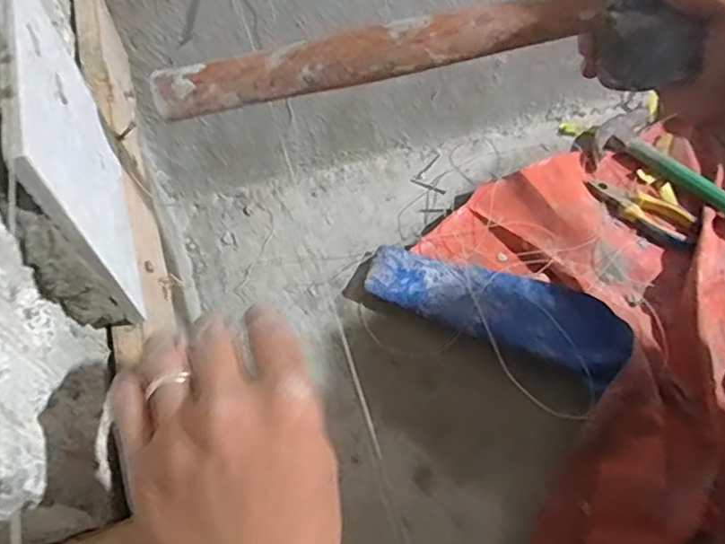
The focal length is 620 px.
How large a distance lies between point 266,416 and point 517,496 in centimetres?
52.7

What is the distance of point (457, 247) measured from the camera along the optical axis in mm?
830

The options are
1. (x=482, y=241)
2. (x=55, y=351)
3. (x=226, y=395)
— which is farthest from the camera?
(x=482, y=241)

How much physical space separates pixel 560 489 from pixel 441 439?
13.6 centimetres

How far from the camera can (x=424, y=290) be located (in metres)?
0.780

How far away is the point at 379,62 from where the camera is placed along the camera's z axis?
367 millimetres

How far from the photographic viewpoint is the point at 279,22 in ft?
2.154

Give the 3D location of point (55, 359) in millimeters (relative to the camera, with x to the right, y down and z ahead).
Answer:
(-145, 41, 288)

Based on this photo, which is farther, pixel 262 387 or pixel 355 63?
pixel 355 63

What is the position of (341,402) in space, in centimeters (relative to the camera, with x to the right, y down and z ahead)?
(-2.5, 15.5, 73.0)

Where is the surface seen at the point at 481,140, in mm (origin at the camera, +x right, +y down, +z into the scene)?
(177, -196, 920)

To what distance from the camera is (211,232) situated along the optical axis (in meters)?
0.863

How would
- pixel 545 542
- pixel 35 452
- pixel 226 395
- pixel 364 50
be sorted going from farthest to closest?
pixel 545 542 > pixel 364 50 > pixel 35 452 > pixel 226 395

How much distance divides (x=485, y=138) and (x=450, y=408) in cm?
41.9

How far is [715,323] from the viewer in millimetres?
792

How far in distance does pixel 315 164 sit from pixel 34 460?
0.683m

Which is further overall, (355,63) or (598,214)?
(598,214)

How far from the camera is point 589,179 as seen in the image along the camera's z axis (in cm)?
88.1

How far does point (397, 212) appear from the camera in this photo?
871 millimetres

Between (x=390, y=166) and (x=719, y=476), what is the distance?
559 mm

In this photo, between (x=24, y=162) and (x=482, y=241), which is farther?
(x=482, y=241)

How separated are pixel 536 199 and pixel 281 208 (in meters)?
0.354

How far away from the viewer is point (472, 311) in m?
0.758
